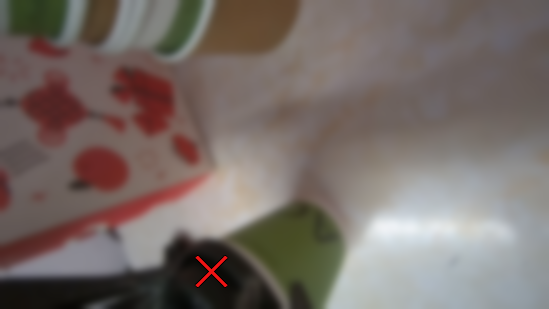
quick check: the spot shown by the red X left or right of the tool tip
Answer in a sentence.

Relative to the gripper, the spot shown by the red X is on the left.

